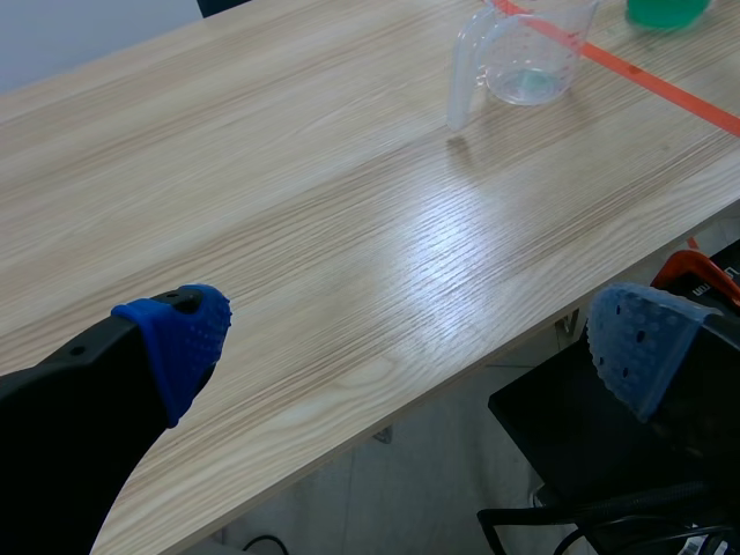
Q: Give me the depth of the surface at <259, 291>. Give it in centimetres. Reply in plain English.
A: The surface at <259, 291> has a depth from the camera of 32.8 cm.
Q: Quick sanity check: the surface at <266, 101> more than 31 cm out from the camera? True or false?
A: True.
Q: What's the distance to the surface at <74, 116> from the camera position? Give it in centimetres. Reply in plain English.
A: The z-distance from the camera to the surface at <74, 116> is 49.7 cm.
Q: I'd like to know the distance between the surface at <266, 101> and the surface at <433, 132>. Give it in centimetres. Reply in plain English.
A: The distance of the surface at <266, 101> from the surface at <433, 132> is about 18.3 cm.
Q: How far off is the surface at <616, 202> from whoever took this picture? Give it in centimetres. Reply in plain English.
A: Along the camera's viewing axis, the surface at <616, 202> is 33.4 cm out.
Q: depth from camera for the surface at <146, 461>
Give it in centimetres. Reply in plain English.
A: From where the picture was taken, the surface at <146, 461> is about 26.6 cm away.
